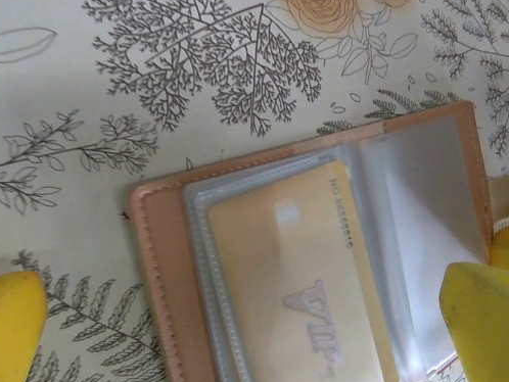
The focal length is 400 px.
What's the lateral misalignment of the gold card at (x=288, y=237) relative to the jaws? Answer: 1.6 centimeters to the right.
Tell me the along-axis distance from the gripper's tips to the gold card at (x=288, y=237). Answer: 3.7 centimeters.
